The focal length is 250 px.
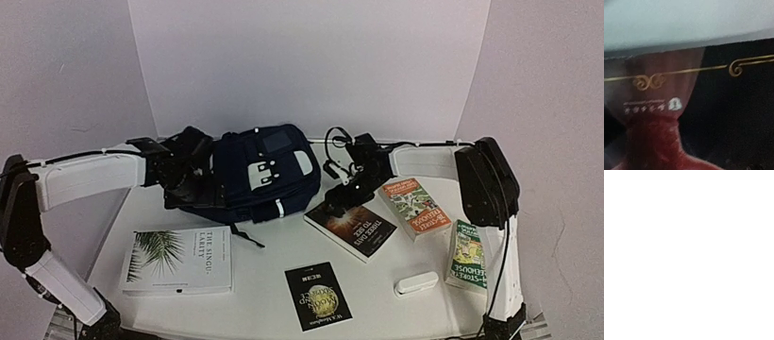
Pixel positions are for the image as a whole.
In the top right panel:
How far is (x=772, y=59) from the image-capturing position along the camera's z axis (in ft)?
0.322

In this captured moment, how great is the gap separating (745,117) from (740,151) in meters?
0.015

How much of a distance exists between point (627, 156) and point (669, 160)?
0.73 inches

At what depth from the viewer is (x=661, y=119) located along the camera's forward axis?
0.102 metres

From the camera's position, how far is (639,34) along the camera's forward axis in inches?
4.32

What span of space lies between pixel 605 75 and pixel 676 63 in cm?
3.1

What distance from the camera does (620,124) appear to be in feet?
0.336

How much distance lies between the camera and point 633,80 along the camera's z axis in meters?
0.100

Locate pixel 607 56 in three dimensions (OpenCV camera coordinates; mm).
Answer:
(-39, -13, 112)

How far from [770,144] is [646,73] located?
0.203ft

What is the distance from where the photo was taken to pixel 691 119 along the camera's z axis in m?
0.102

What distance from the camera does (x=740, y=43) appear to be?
0.098 meters

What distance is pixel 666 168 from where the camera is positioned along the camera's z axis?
4.09 inches

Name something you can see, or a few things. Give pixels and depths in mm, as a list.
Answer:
- dark book (666, 128): 102 mm

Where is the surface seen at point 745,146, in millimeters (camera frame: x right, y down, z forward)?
(24, 27, 102)
